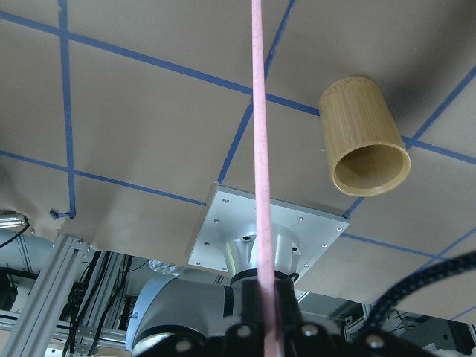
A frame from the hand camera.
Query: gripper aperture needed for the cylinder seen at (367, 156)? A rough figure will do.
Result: 8cm
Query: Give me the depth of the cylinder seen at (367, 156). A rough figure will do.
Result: 43cm
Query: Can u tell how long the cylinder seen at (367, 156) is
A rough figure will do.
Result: 15cm
